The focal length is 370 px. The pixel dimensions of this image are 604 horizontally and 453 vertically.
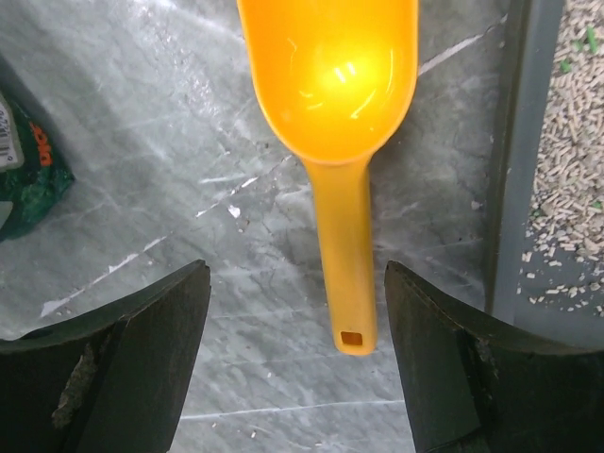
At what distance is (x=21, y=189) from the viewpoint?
0.557ft

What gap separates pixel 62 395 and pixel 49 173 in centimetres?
15.8

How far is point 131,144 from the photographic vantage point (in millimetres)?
187

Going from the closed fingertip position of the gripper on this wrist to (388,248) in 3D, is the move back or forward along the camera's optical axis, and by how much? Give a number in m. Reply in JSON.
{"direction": "forward", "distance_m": 0.046}

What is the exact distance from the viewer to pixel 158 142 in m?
0.185

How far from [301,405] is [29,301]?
0.184m

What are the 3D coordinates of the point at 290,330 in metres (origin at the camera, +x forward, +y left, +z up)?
(0.220, 0.011, -0.063)

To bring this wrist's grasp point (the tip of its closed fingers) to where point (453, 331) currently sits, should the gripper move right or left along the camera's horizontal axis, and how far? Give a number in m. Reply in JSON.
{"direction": "right", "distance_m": 0.037}

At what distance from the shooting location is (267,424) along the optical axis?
9.87 inches

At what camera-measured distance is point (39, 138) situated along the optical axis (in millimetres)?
177

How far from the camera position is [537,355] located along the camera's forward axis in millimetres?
51

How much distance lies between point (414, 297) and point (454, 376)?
1.23 inches

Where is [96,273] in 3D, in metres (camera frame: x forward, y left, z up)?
(0.217, 0.125, -0.029)

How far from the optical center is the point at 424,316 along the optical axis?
9.8 cm

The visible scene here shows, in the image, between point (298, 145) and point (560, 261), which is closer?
point (298, 145)

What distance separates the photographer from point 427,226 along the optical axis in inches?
7.45

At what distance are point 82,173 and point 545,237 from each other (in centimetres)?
23.9

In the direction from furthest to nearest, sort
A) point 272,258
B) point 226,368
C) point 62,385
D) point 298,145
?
point 226,368 > point 272,258 > point 298,145 > point 62,385

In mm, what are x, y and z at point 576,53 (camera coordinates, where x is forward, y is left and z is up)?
(150, -109, 70)

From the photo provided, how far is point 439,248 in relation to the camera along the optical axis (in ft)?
0.633

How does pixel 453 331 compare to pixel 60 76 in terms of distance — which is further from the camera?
pixel 60 76

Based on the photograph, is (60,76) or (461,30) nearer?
(461,30)

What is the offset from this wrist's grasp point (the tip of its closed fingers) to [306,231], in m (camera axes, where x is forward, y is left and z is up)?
(0.047, -0.004, 0.015)

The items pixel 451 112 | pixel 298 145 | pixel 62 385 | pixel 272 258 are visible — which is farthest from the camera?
pixel 272 258

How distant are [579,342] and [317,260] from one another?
0.479 ft

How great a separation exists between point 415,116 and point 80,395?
15.9cm

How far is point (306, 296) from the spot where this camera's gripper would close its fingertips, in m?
0.065
